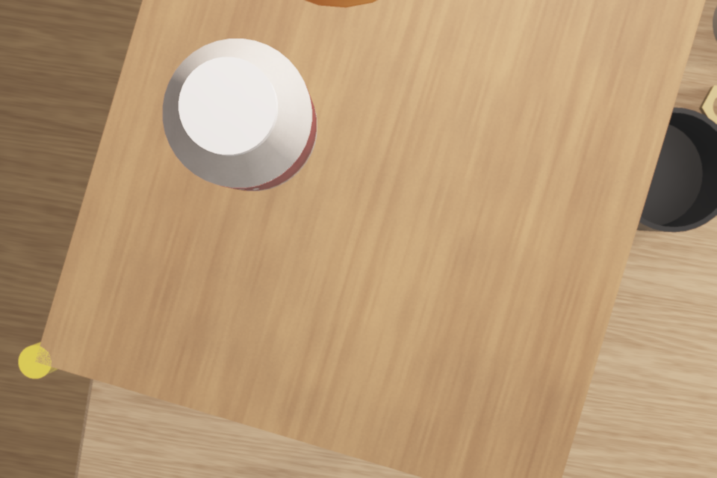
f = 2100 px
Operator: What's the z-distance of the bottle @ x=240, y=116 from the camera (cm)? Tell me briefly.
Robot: 64.6 cm, roughly.
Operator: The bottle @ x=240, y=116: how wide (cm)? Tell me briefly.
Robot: I'd say 5.4 cm.
